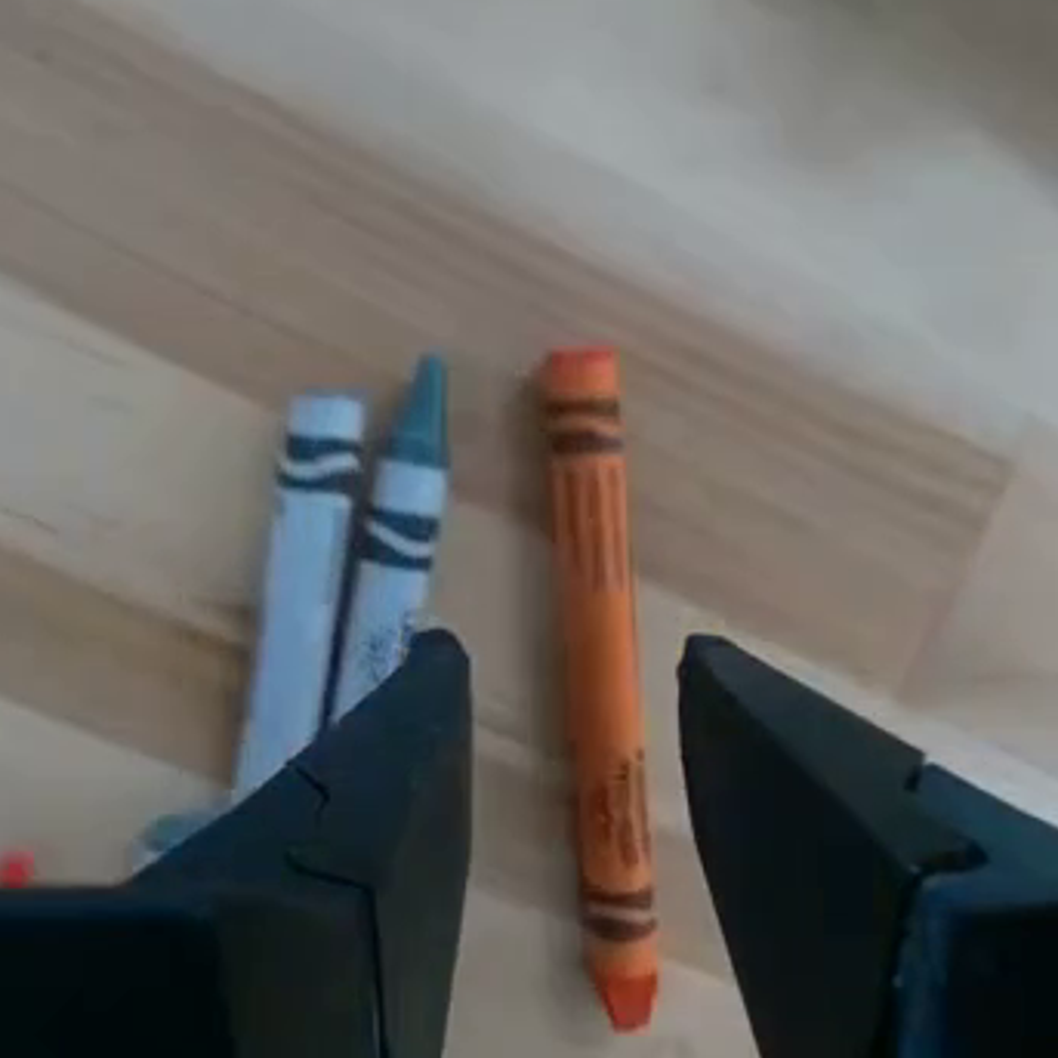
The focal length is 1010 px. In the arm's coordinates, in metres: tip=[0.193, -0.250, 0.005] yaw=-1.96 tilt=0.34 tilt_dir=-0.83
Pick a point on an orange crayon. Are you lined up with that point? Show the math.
Orange crayon: pixel (584, 661)
Where the gripper would land: (565, 649)
Gap right in the image ≈ 0.003 m
Gap up in the image ≈ -0.001 m
Image right, in the arm's axes = (cos(yaw), sin(yaw)) = (cos(-1.96), sin(-1.96)) = (-0.379, -0.925)
Image up, in the arm's axes = (-sin(yaw), cos(yaw)) = (0.925, -0.379)
Move = gap right × image right + gap up × image up = 0.003 × (-0.379, -0.925) + (-0.001) × (0.925, -0.379) = (-0.002, -0.002) m
Goal = tip + move = (0.193, -0.250) + (-0.002, -0.002) = (0.191, -0.252) m
Distance to move = √((-0.002)² + (-0.002)²) = 0.003 m
Lined up (within 0.02 m)? 0.003 < 0.02, so yes
